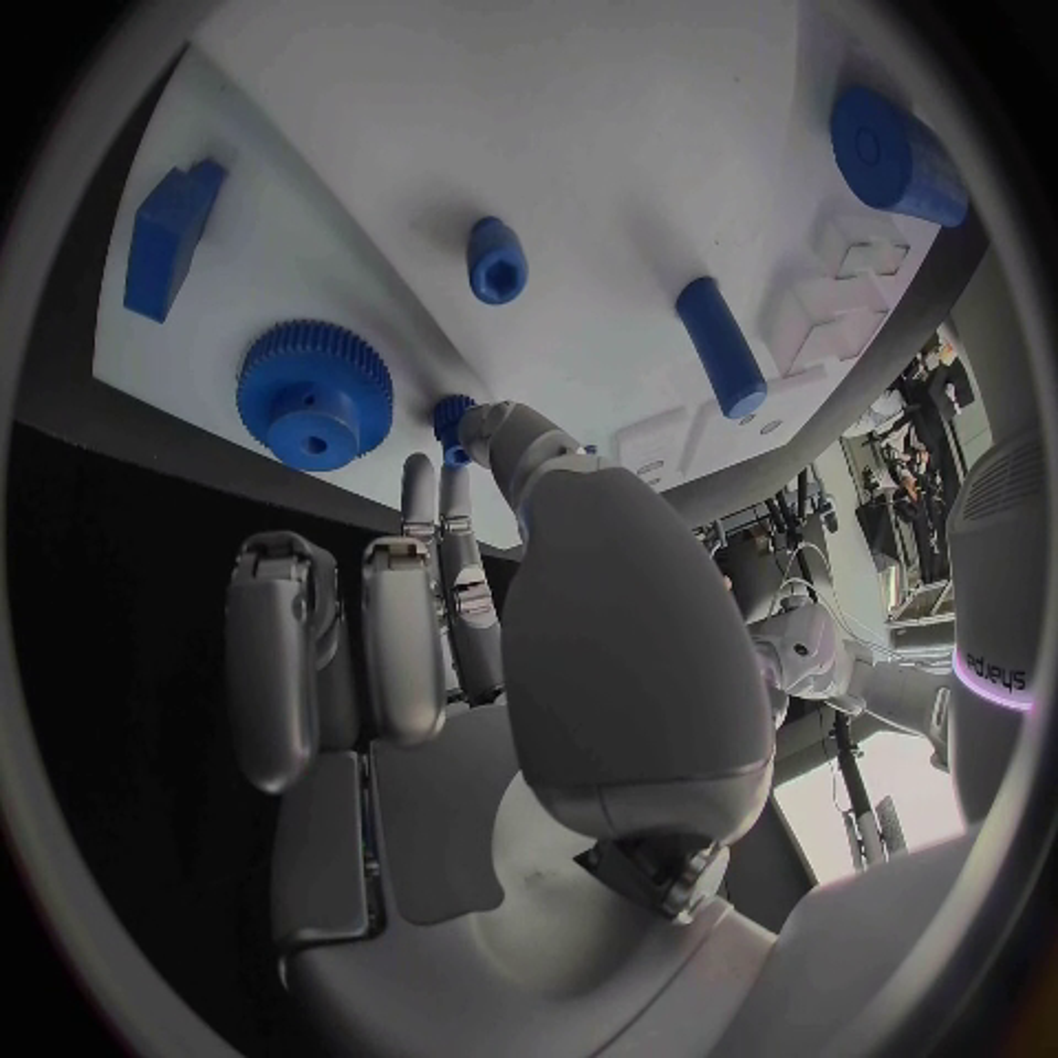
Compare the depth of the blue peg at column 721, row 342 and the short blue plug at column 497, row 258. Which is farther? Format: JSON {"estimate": "blue peg"}
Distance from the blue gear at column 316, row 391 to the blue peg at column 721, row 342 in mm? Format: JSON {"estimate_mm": 130}
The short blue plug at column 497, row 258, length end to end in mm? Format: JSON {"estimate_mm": 17}
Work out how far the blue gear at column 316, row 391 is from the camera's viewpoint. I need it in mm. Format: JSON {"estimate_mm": 81}
